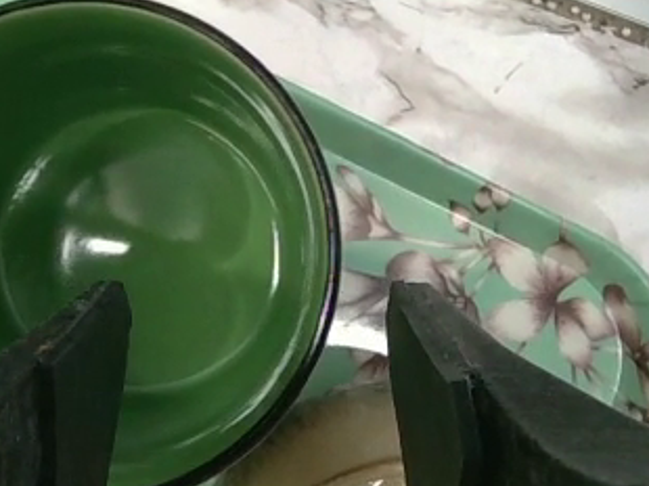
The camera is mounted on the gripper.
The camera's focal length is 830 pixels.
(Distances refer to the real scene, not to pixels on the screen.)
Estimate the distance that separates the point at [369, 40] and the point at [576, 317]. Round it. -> About 5 in
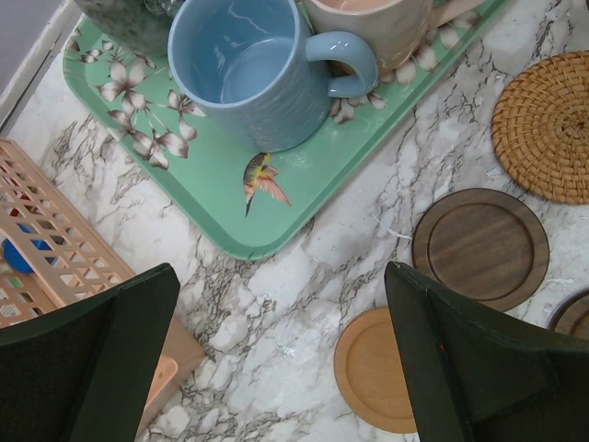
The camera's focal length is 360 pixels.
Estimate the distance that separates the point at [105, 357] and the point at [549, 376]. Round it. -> About 4 in
